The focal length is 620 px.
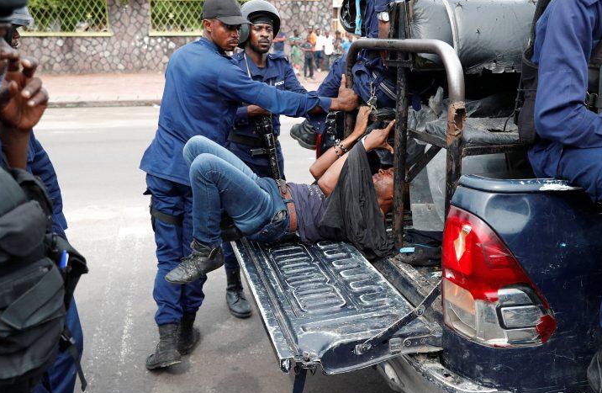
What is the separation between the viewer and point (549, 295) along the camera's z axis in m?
2.09

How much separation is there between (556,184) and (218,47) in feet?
7.62

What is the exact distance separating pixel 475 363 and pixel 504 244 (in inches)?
16.9

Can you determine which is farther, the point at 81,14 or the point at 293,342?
the point at 81,14

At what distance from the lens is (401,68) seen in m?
3.03

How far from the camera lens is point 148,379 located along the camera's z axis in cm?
350

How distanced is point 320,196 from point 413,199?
24.8 inches

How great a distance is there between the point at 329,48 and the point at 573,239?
2122 cm

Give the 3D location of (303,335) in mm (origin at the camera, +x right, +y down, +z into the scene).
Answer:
(12, 558, 2494)

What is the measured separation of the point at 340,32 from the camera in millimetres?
25519

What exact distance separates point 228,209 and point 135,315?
135cm

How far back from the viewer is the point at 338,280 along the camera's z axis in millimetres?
3022

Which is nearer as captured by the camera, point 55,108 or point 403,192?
point 403,192

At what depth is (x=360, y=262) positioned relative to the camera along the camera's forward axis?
321 cm

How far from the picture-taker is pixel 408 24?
3.07m

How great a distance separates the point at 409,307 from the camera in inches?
108

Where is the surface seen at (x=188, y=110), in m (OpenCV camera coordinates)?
(-0.66, -0.51, 3.65)

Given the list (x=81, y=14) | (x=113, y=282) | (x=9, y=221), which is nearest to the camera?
(x=9, y=221)

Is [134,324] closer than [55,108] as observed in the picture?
Yes

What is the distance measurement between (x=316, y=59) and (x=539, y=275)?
21.9 metres

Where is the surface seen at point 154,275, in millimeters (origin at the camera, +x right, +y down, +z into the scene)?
(-1166, 628, 4909)

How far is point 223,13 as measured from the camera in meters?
3.59

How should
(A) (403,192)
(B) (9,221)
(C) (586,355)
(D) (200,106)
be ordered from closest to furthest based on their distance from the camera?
(B) (9,221)
(C) (586,355)
(A) (403,192)
(D) (200,106)
